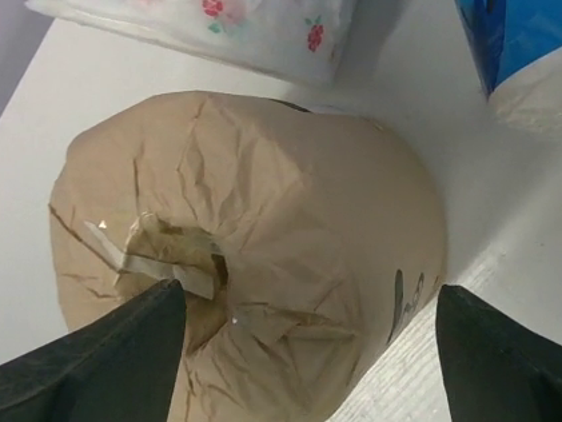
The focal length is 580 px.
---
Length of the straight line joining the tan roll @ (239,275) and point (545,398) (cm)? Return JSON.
{"value_cm": 8.6}
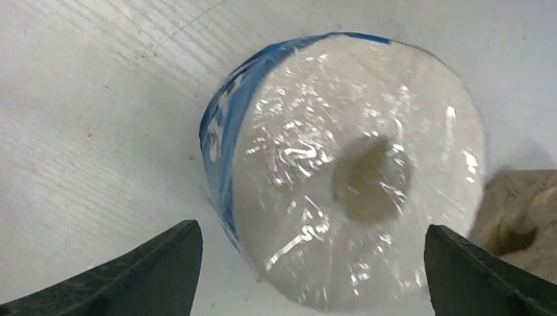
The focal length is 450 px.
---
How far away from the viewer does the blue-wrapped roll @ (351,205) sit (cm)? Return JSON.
{"value_cm": 16.8}
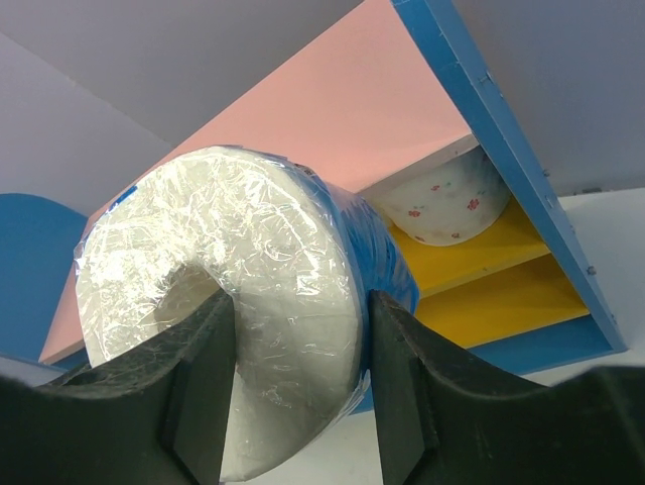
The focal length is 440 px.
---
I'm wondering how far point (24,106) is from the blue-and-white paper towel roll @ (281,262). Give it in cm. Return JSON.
{"value_cm": 64.6}
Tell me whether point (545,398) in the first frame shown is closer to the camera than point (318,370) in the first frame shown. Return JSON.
{"value": true}
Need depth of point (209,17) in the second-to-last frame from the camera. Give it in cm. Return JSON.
{"value_cm": 24.7}
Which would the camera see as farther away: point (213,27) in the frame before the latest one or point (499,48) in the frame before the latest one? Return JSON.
{"value": "point (499,48) in the frame before the latest one"}
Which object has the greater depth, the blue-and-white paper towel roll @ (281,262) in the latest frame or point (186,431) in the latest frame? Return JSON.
{"value": "blue-and-white paper towel roll @ (281,262) in the latest frame"}
